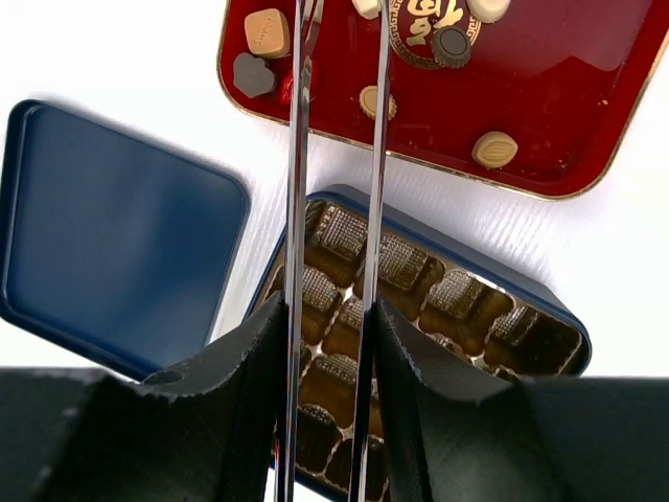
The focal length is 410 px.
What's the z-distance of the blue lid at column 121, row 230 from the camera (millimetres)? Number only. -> 309
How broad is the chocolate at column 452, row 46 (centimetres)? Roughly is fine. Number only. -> 2
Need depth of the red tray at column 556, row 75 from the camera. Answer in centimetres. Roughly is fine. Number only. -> 24
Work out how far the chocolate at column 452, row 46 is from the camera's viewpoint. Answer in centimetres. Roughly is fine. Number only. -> 23
